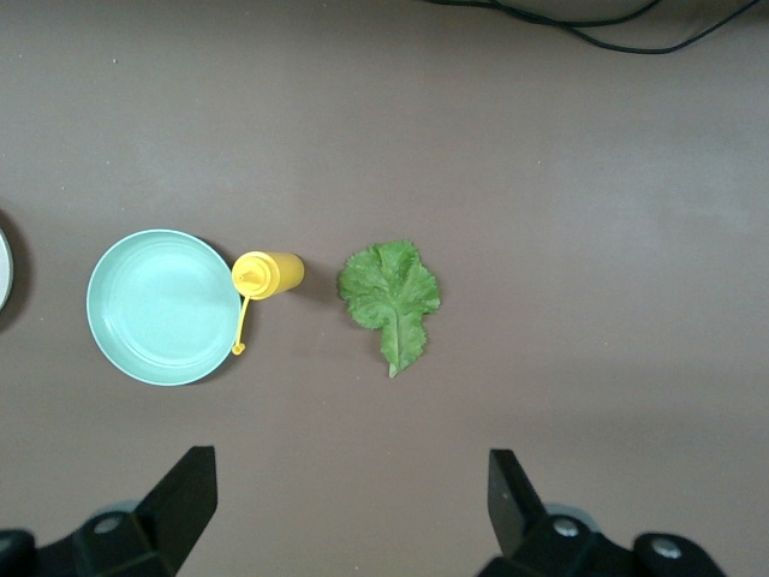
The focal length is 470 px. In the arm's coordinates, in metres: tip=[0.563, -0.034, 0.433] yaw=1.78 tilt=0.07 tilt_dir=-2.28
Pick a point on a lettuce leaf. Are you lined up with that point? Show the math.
Lettuce leaf: pixel (392, 295)
Where the gripper would land: (389, 316)
Gap right in the picture: about 0.004 m
Gap up in the picture: about 0.027 m
Picture right, in the arm's axes = (cos(yaw), sin(yaw)) = (cos(1.78), sin(1.78)) = (-0.208, 0.978)
Picture up, in the arm's axes = (-sin(yaw), cos(yaw)) = (-0.978, -0.208)
Move = gap right * picture right + gap up * picture up = 0.004 * (-0.208, 0.978) + 0.027 * (-0.978, -0.208) = (-0.027, -0.002) m
New position = tip + move = (0.563, -0.034) + (-0.027, -0.002) = (0.536, -0.036) m
Length of the move = sqrt((-0.027)^2 + (-0.002)^2) = 0.027 m
Lined up (within 0.02 m)? 0.027 >= 0.02, so no
